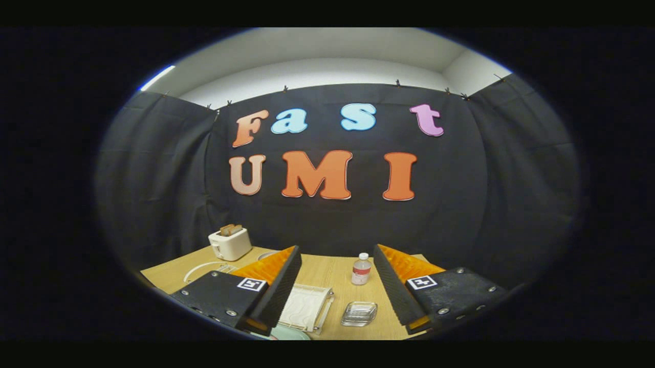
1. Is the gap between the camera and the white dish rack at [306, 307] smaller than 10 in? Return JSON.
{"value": false}
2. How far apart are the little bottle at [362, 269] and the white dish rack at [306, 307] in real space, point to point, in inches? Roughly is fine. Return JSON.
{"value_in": 9}
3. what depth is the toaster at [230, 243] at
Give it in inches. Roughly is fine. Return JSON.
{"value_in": 24}
